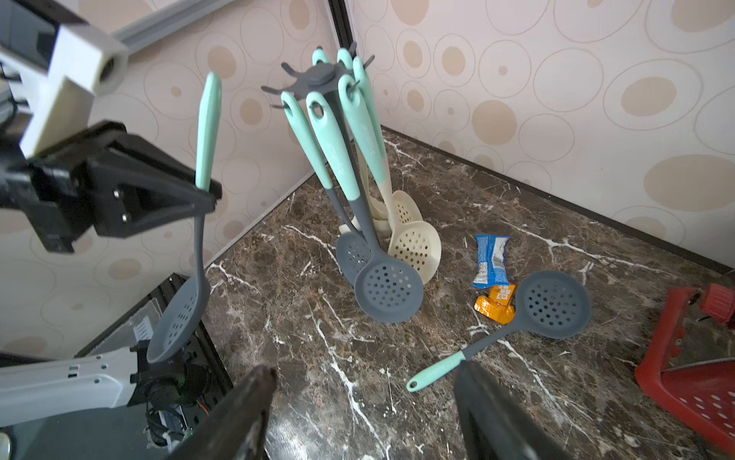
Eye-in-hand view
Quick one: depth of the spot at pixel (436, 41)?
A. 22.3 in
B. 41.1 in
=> A
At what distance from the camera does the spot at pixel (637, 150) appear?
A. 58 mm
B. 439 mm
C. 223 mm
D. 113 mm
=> B
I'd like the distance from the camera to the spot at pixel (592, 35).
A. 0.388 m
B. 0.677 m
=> A
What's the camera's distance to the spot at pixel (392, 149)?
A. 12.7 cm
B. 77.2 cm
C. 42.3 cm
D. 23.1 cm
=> B
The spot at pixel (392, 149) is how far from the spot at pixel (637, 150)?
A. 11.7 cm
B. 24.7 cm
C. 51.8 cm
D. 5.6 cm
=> C
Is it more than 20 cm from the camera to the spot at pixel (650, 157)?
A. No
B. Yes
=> B
